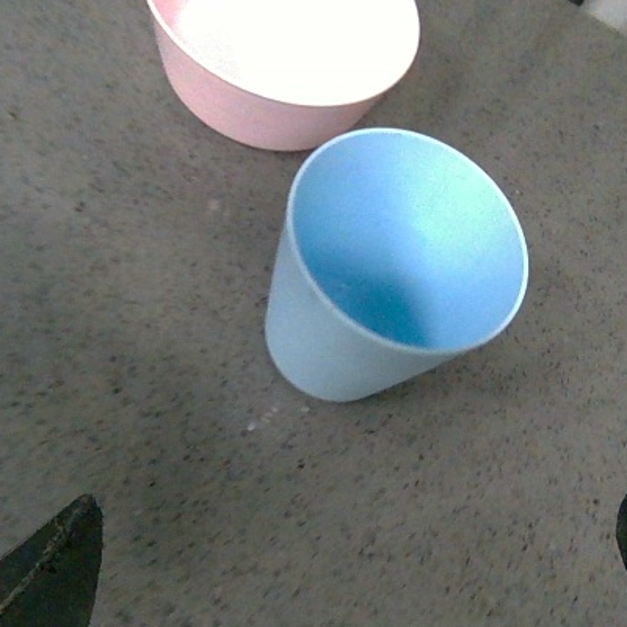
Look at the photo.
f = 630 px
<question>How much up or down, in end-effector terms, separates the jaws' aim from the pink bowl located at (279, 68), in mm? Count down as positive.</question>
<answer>-45</answer>
